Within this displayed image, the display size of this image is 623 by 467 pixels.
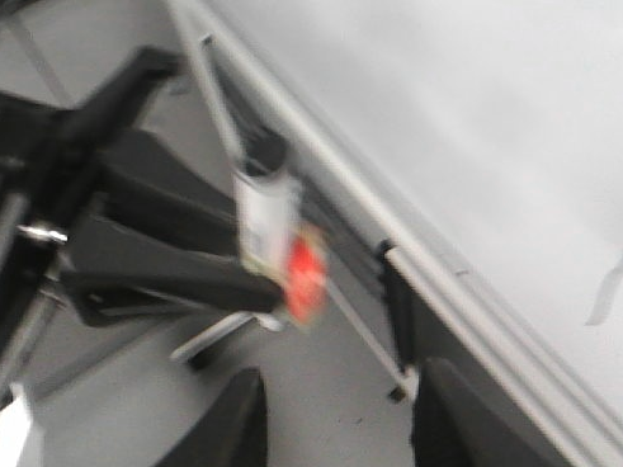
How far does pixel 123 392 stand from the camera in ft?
4.548

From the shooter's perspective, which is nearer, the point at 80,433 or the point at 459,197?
the point at 459,197

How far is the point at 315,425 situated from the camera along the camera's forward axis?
1.243 m

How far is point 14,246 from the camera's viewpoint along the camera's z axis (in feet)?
0.642

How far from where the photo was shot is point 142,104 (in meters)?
0.245

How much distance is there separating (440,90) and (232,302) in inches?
6.64

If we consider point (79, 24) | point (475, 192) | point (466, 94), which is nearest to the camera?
point (466, 94)

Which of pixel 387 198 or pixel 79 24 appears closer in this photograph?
pixel 387 198

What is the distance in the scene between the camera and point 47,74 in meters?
0.890

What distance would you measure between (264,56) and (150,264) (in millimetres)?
404

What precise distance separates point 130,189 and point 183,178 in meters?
0.018

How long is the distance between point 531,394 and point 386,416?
0.844m

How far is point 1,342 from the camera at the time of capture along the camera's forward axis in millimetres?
194

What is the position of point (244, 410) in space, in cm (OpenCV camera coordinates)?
(-1.0, 2.8, 9.7)

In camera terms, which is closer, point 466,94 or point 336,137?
point 466,94

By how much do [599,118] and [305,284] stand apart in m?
0.123

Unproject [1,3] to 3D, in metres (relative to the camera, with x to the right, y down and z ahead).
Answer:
(-0.084, -0.063, 0.177)

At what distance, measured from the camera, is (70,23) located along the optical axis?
2.811 feet

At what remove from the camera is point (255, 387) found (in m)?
0.104

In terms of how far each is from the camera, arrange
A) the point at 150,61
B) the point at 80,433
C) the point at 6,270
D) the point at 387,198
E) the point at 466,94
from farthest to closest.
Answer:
the point at 80,433
the point at 387,198
the point at 466,94
the point at 150,61
the point at 6,270

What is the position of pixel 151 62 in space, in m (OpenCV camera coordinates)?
(-0.062, -0.066, 0.248)

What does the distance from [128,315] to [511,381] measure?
337mm

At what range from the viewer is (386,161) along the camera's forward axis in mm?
427
